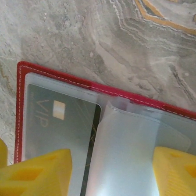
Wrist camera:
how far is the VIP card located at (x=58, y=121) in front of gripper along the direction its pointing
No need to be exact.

approx. 2 centimeters

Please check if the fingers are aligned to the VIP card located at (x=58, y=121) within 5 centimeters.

yes

